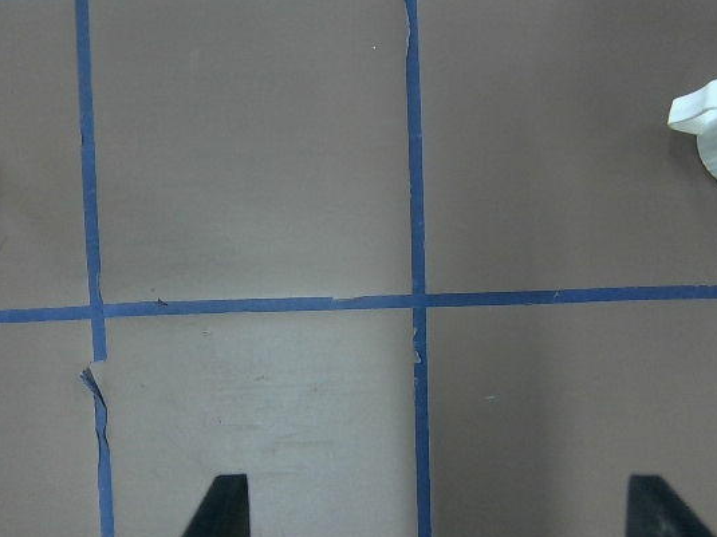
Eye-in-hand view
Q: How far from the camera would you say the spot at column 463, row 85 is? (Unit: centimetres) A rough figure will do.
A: Approximately 45 cm.
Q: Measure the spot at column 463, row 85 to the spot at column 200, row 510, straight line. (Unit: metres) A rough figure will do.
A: Approximately 0.39 m.
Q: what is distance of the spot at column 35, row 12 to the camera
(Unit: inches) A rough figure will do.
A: Approximately 18 in.
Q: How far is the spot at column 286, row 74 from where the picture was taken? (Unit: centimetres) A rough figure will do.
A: Approximately 46 cm.
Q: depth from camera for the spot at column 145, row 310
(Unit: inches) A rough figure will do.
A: Approximately 19 in.
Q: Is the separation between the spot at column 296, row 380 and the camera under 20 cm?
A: Nope.
